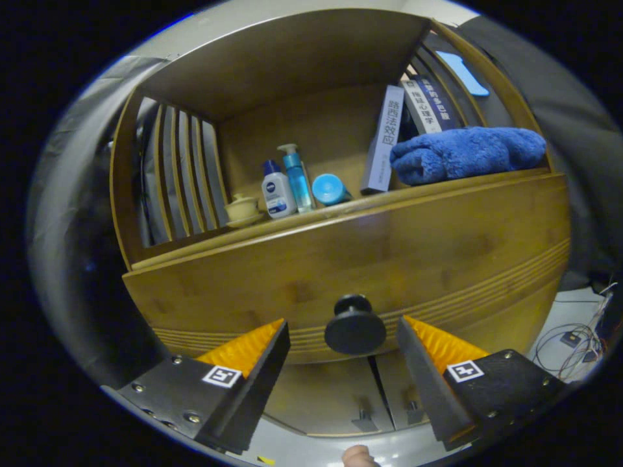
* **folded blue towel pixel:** x=464, y=154
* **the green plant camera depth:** No green plant in view.
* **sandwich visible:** False.
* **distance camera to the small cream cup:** 45.1 cm.
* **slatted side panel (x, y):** x=182, y=175
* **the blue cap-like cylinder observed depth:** 21.3 cm.
